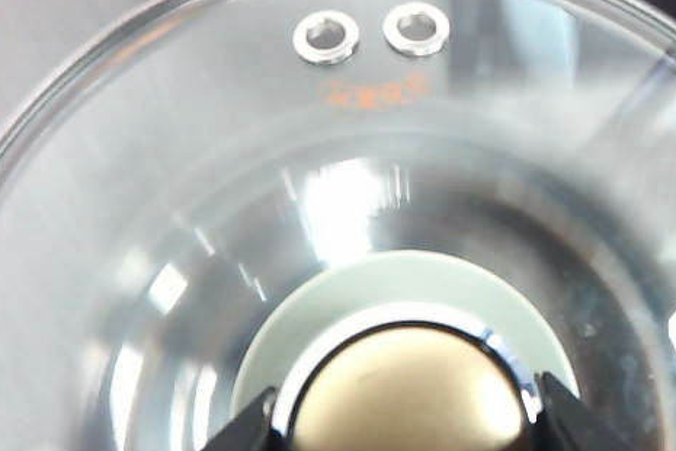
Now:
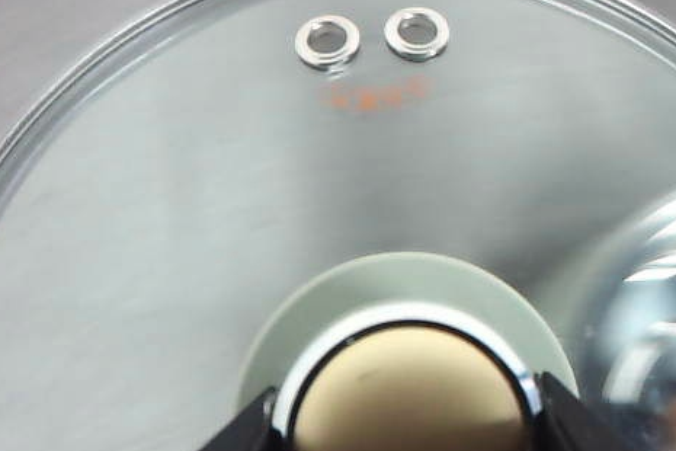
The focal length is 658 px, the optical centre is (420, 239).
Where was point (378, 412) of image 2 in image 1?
moved
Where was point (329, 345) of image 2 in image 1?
moved
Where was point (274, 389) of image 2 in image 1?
on the gripper
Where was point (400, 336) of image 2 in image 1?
moved
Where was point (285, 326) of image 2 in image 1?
moved
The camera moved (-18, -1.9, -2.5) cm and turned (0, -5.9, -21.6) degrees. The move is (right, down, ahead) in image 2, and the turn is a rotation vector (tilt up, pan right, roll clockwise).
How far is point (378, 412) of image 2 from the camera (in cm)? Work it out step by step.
Same point in image 1: it moved, so can't triangulate
Depth ≈ 10.7 cm
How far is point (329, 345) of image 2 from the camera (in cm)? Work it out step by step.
Same point in image 1: it moved, so can't triangulate
Depth ≈ 11.1 cm
